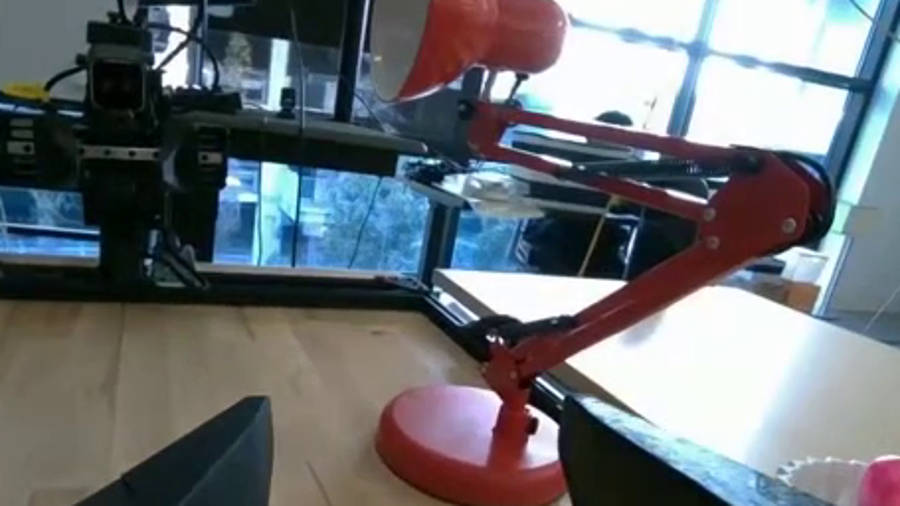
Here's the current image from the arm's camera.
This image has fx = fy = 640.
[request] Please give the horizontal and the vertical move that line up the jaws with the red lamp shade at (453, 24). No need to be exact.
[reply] 5 cm to the right and 9 cm up
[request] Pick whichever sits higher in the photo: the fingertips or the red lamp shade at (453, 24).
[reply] The red lamp shade at (453, 24)
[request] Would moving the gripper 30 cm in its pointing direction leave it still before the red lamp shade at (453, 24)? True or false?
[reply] True
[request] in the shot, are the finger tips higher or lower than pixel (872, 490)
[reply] Higher
